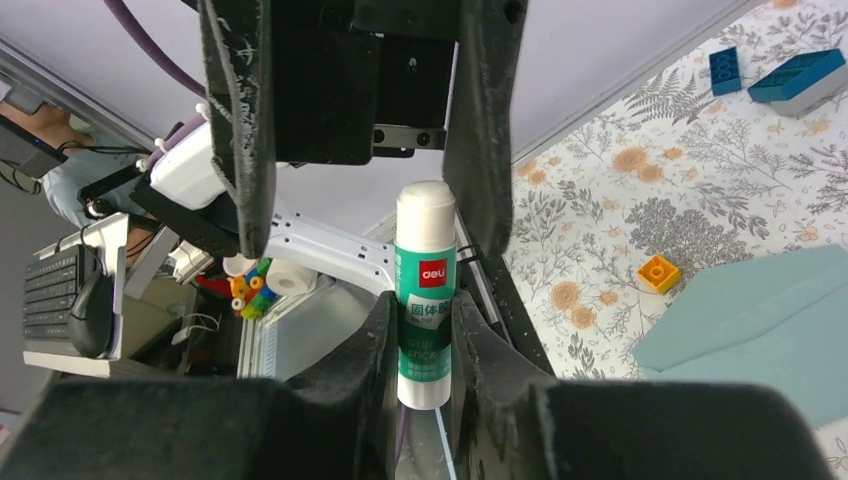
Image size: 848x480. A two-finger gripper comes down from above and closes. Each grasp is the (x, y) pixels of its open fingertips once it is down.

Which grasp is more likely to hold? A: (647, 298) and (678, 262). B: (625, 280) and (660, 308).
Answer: A

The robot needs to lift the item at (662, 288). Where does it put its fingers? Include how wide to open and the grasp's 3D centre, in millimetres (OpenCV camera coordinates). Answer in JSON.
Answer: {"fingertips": [[641, 293], [678, 262]], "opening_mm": 55, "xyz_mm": [268, 39, 497]}

